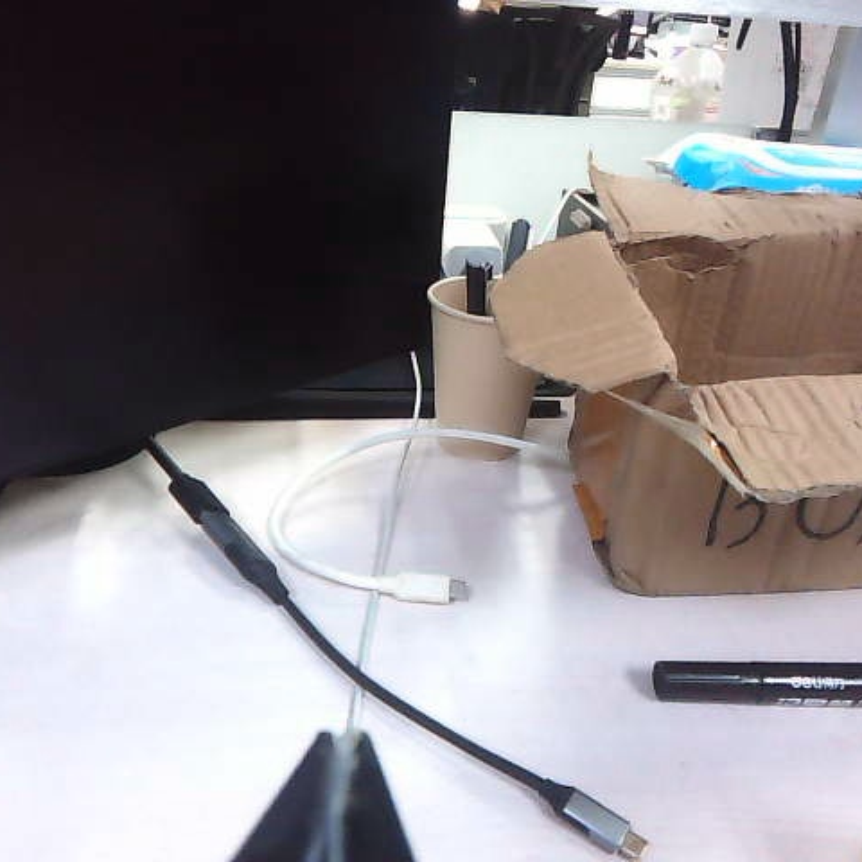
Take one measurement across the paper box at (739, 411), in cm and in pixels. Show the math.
Physical span ≈ 19.3 cm
Opposite edges: (739, 194), (739, 591)
Apparent span = 591 − 194 = 397 px
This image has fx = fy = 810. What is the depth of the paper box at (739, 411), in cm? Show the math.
Distance from the camera = focal length × physical span ÷ apparent span = 810 × 19.3 ÷ 397 = 39.4 cm
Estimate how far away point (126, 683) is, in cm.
31.6
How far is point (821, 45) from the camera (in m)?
0.564
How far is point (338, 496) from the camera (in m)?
0.438
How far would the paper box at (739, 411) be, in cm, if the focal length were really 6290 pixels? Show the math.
Distance from the camera = focal length × physical span ÷ apparent span = 6290 × 19.3 ÷ 397 = 305.8 cm
